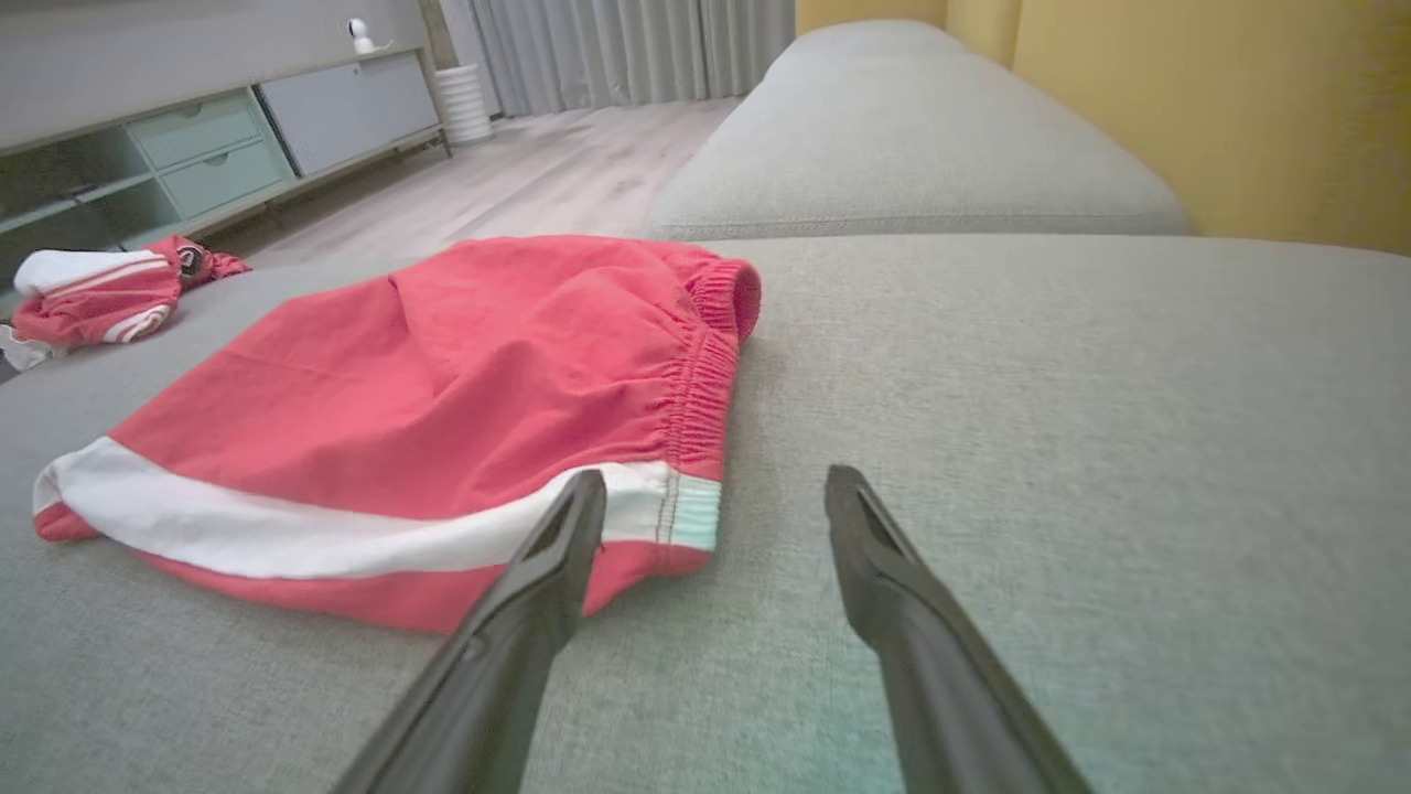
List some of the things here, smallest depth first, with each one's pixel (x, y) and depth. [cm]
- gray sofa: [1167, 481], 17.4 cm
- red and white clothing: [377, 450], 18.2 cm
- gray sofa: [884, 126], 64.6 cm
- white plant pot: [467, 121], 294.2 cm
- gray curtain: [542, 56], 341.1 cm

